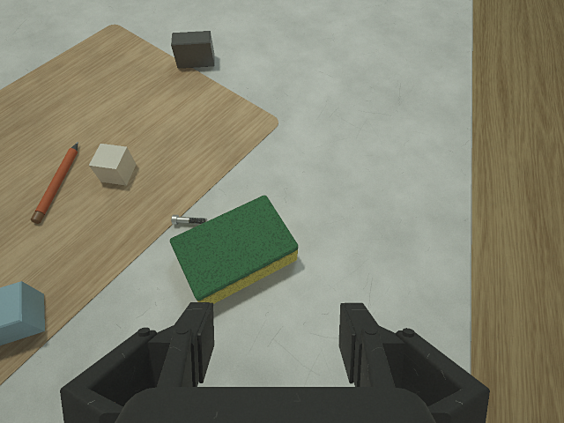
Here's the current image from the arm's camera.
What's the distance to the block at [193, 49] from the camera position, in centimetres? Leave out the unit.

44.7

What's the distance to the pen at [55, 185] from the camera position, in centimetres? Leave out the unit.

37.0

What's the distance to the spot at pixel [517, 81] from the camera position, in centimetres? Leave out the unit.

150.7

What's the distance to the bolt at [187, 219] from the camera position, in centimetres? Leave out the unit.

35.0

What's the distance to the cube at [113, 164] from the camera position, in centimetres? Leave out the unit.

35.8

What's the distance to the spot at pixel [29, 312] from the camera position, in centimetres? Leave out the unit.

29.1

